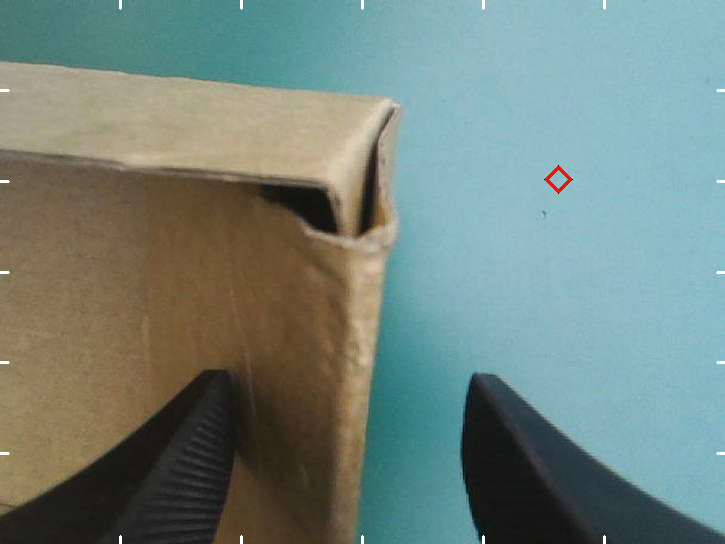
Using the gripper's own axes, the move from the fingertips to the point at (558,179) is 3.5 inches to the right, 0.6 inches up and 5.6 inches forward.
